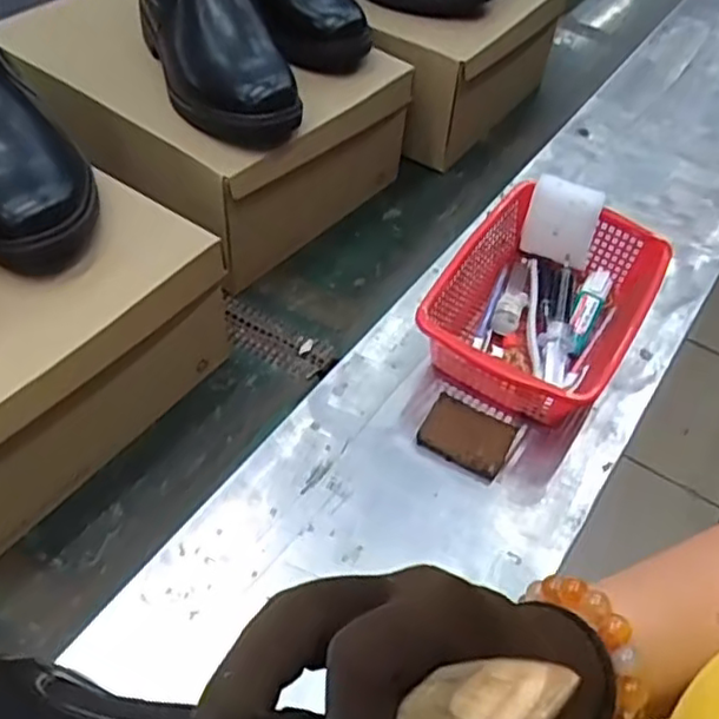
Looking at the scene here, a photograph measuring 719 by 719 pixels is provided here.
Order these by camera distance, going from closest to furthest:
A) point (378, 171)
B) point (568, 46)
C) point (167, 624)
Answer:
point (167, 624) → point (378, 171) → point (568, 46)

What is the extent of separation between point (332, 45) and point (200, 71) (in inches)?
5.34

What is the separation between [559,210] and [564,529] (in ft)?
0.973

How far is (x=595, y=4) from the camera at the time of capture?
45.59 inches

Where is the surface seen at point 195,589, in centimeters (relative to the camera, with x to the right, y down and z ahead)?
(-10.8, 15.1, 48.7)

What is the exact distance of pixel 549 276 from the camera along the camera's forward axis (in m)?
0.651

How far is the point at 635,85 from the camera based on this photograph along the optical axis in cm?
91.0

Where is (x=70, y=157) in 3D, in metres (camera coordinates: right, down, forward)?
(-0.212, -0.148, 0.544)

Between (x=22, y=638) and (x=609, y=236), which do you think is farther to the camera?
(x=609, y=236)

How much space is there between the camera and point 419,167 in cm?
82.9

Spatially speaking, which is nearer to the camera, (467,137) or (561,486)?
(561,486)

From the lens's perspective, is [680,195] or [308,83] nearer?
[308,83]

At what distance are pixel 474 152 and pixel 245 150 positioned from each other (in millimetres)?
337

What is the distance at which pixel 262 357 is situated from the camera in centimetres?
63.9

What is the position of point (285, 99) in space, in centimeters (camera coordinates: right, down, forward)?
(-5.9, -20.9, 59.8)

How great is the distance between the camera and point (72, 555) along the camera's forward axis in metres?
0.512

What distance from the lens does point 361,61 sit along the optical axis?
27.91 inches

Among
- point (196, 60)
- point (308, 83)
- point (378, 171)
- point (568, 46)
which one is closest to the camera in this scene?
point (196, 60)

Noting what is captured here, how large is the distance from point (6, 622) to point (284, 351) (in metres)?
0.289

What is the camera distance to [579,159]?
0.800 metres

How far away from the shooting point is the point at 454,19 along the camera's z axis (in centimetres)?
77.0

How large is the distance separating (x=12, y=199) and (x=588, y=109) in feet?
2.149

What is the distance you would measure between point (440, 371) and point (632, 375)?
16.8 cm
